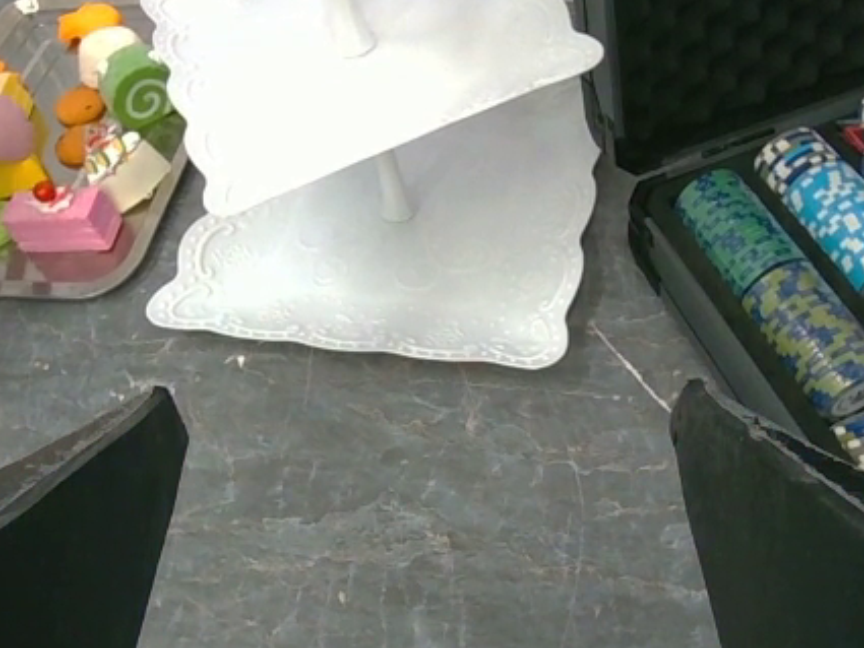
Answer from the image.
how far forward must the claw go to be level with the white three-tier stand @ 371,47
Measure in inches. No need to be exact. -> 12 inches or so.
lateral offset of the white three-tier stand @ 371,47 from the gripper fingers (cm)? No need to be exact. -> 3 centimetres to the left to line up with the white three-tier stand @ 371,47.
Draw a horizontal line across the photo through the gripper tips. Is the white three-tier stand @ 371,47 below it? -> No.
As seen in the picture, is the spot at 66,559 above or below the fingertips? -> In the picture, the spot at 66,559 is below the fingertips.
